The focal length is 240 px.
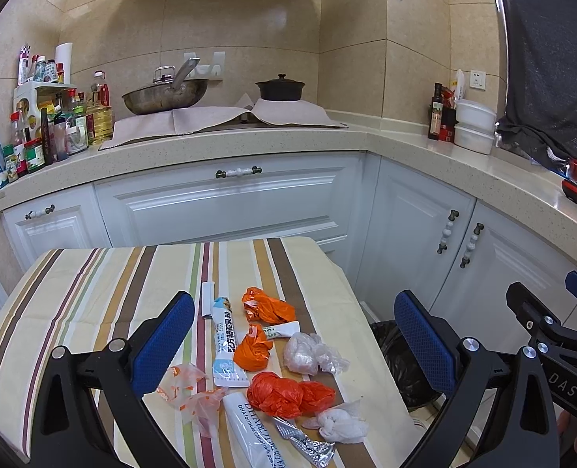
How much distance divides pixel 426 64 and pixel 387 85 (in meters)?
0.285

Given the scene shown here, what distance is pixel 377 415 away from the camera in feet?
0.696

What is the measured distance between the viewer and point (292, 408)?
0.194m

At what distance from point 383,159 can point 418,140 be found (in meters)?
0.140

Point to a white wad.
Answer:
[342,420]

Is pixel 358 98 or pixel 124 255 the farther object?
pixel 358 98

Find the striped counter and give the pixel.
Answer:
(77,286)

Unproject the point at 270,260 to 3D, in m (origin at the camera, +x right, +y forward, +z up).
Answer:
(-0.035, 0.479, -0.052)

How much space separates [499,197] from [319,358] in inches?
17.53

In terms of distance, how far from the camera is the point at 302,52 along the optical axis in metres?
0.979

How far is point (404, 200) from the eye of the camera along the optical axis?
636mm

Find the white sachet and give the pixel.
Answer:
(255, 440)

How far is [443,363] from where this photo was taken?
63 mm

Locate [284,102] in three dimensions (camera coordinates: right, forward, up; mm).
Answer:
(-16, 757, 456)

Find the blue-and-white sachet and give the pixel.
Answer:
[225,346]

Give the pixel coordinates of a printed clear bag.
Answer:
[192, 397]

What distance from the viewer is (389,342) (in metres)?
0.593

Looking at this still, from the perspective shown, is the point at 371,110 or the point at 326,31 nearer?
the point at 371,110

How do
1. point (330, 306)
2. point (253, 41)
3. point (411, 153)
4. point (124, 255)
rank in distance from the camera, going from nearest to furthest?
point (330, 306)
point (124, 255)
point (411, 153)
point (253, 41)

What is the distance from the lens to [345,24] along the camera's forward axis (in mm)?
762

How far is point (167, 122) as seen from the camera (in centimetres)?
58.9

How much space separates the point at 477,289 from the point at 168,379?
2.099 ft

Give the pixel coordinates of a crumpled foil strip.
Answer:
[306, 444]
